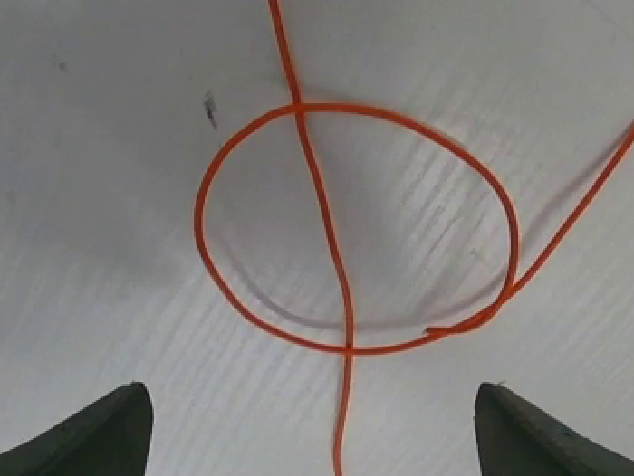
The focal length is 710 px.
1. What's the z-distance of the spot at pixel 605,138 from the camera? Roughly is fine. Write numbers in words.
seventeen centimetres
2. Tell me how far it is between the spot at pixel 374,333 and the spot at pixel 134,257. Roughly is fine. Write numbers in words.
six centimetres
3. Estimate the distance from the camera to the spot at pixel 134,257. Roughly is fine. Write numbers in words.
seventeen centimetres
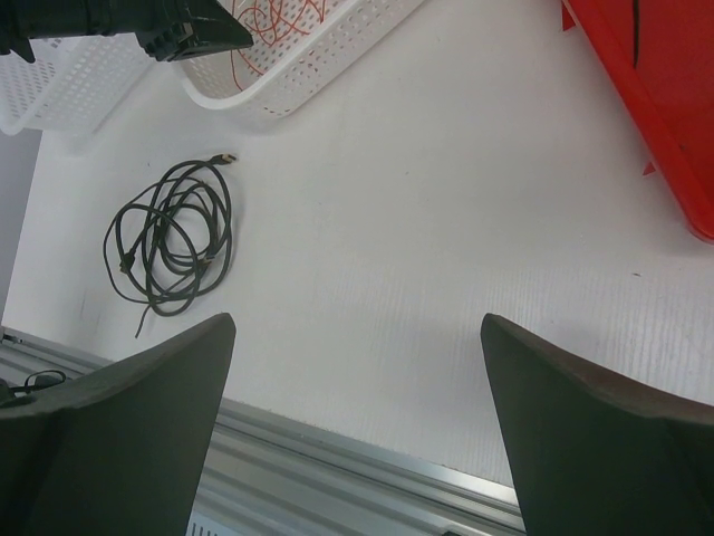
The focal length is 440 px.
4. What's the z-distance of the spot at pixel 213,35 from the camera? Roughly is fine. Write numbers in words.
forty-one centimetres
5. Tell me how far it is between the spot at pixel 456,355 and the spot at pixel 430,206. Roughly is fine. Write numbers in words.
fourteen centimetres
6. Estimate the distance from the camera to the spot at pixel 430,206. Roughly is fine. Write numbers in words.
forty-one centimetres
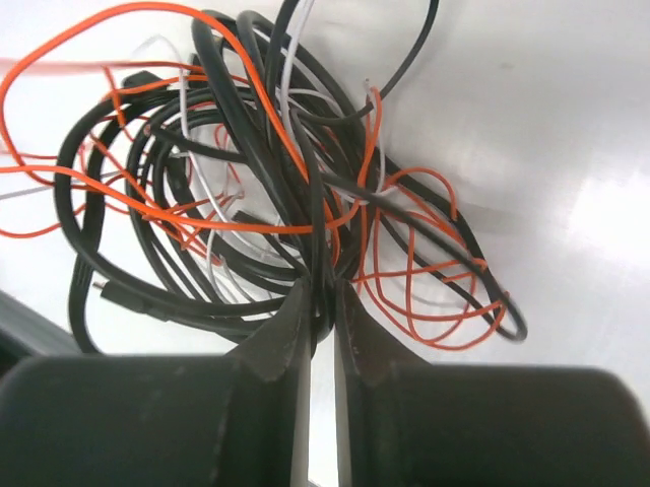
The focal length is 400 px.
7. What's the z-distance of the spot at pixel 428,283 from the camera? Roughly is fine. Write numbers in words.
twenty centimetres
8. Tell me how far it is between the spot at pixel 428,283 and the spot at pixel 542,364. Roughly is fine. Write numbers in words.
six centimetres
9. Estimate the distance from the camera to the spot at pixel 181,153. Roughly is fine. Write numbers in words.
twenty centimetres
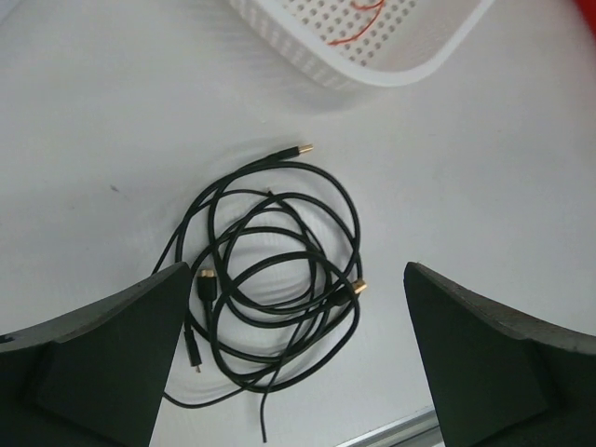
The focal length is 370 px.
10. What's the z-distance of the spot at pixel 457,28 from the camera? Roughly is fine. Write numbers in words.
twenty-eight centimetres
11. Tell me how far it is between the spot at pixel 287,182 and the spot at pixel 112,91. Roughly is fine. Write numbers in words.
sixteen centimetres
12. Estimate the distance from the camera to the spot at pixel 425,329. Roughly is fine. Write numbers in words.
thirteen centimetres
